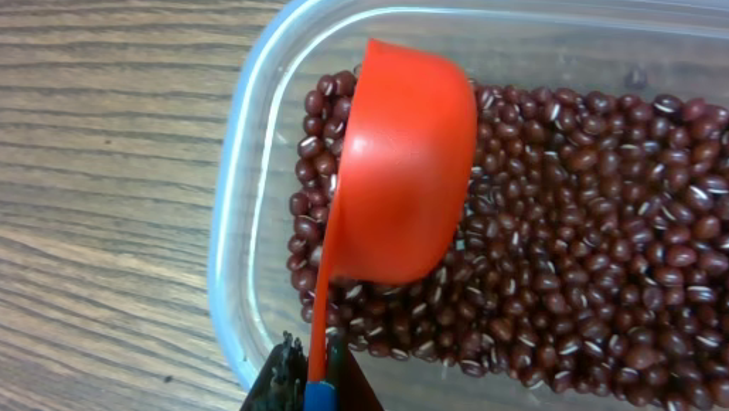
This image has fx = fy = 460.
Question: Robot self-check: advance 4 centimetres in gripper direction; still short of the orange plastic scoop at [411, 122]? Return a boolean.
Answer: false

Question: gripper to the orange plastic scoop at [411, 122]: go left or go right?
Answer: right

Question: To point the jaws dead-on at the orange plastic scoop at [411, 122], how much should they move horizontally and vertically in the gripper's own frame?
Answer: right: 1.9 centimetres, then up: 4.5 centimetres

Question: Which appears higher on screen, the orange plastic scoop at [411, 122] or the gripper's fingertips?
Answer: the orange plastic scoop at [411, 122]

